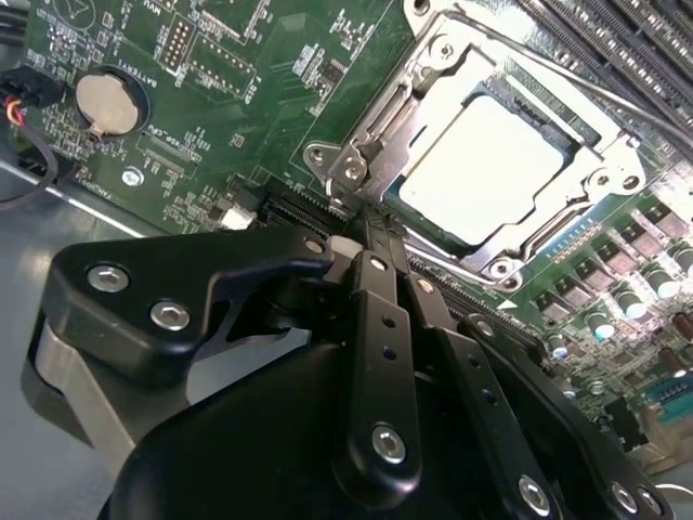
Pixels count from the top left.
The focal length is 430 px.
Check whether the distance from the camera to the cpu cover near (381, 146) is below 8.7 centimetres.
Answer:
Nope
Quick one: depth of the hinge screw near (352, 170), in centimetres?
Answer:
14.7 centimetres
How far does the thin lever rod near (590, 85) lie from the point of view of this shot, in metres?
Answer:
0.129 metres
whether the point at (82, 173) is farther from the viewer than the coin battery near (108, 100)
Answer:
Yep
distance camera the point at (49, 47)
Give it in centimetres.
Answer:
13.4 centimetres
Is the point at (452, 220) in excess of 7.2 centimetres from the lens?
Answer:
Yep
